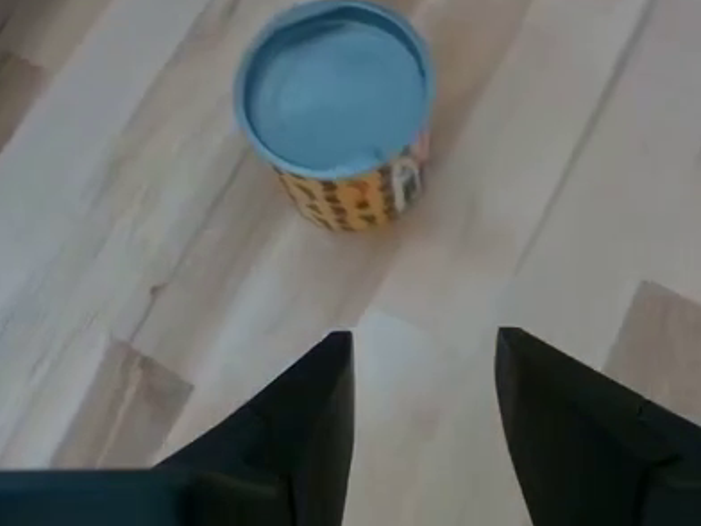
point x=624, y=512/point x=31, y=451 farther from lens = Point x=31, y=451
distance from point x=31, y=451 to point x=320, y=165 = 16.0 cm
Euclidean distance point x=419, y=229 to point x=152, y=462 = 13.5 cm
